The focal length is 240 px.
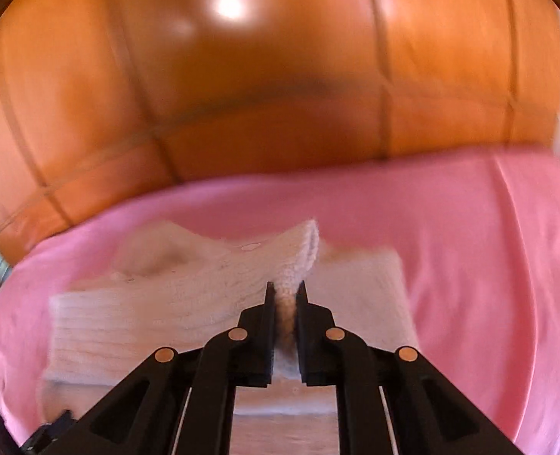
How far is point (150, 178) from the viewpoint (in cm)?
42.3

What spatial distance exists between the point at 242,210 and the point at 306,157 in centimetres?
17.1

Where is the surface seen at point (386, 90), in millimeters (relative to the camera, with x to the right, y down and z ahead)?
(184, -237, 332)

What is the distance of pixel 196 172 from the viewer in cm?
42.3

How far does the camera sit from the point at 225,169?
1.394 ft

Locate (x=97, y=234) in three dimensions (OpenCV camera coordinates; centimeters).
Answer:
(-36.7, 1.3, 37.5)

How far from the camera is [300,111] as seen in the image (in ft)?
1.18

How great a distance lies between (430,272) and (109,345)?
0.32 metres

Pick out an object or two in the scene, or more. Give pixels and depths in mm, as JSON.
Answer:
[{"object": "bedspread", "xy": [475, 242], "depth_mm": 210}, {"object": "sweater", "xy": [213, 276], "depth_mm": 196}]

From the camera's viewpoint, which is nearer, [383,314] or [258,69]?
[383,314]

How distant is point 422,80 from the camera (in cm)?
31.1

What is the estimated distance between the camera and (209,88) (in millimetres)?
320

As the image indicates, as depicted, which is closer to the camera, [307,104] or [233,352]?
[233,352]

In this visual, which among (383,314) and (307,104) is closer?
(383,314)

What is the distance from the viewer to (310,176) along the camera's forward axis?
36.1 cm

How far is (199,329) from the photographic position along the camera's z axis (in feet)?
0.54

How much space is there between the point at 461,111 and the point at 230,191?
1.621 feet

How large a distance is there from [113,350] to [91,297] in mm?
81
